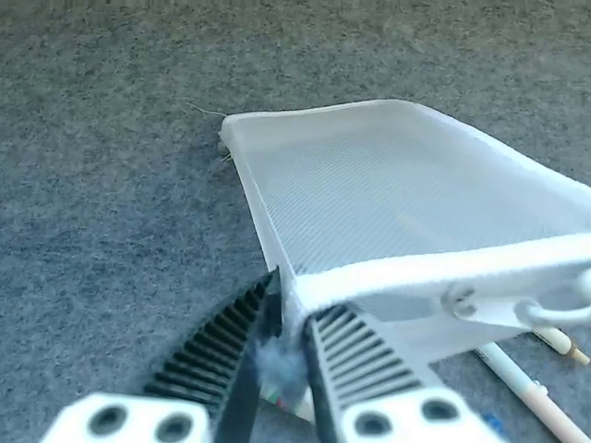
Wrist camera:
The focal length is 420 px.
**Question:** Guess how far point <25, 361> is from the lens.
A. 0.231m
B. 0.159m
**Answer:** A. 0.231m

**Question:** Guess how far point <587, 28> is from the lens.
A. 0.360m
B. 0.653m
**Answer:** A. 0.360m

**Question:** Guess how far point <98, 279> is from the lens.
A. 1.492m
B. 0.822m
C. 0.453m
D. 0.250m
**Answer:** D. 0.250m

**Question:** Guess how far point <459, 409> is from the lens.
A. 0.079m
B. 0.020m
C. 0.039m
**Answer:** A. 0.079m

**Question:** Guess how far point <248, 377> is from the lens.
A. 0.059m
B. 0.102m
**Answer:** B. 0.102m

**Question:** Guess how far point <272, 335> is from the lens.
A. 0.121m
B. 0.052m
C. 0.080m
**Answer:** A. 0.121m

